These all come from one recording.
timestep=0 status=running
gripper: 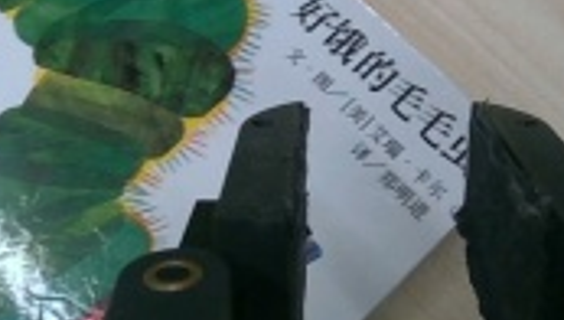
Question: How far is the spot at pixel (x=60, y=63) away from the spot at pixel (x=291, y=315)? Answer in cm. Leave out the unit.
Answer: 10.6

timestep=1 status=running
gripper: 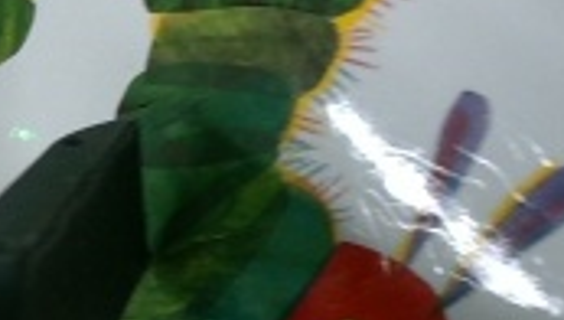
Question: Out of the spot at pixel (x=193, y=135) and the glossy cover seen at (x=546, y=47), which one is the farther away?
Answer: spot at pixel (x=193, y=135)

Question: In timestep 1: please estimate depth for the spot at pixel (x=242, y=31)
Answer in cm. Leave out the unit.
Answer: 10.8

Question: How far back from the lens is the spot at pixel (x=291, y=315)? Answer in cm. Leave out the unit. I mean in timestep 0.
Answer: 7.6

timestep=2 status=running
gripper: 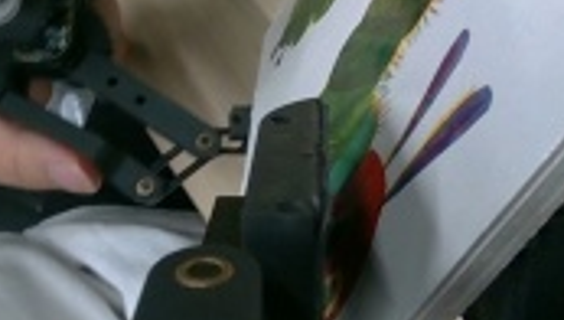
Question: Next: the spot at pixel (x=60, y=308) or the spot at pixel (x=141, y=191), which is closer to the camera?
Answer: spot at pixel (x=141, y=191)

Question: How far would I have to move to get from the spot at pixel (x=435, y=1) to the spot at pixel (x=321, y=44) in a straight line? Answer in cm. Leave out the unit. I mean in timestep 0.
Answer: 3.3

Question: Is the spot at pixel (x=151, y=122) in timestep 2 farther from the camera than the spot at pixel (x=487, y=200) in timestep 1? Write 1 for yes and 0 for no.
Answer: 1

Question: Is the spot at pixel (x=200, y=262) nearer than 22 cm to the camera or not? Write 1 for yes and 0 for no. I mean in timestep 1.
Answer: 1

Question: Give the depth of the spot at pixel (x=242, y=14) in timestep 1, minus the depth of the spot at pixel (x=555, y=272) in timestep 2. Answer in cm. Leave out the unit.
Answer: 3.4

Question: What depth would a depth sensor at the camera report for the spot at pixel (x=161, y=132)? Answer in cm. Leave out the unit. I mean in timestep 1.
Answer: 10.3

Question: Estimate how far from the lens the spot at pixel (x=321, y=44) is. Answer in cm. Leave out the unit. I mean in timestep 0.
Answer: 15.4

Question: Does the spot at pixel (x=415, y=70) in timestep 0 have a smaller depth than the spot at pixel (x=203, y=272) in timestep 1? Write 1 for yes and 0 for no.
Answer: 0

